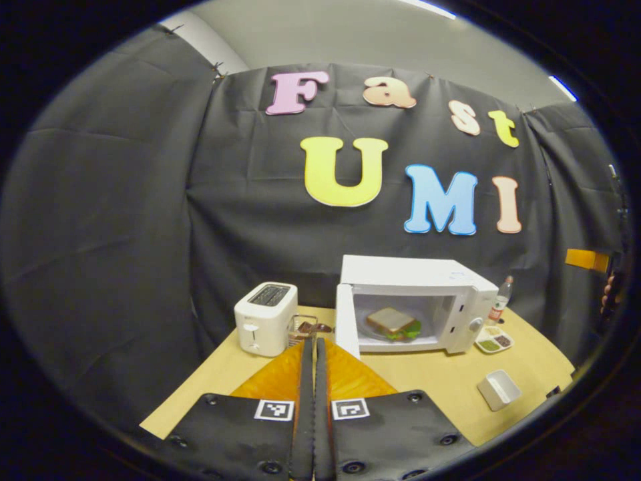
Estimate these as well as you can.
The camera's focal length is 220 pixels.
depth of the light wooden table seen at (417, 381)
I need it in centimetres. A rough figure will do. That's 41 centimetres.
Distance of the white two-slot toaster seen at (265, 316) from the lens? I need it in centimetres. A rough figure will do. Roughly 48 centimetres.
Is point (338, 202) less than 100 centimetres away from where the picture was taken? Yes.
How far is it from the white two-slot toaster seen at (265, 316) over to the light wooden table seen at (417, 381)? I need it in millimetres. They're about 455 millimetres apart.
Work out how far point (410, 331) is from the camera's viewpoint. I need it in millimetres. 573 millimetres, roughly.
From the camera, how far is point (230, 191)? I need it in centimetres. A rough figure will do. Somewhere near 78 centimetres.
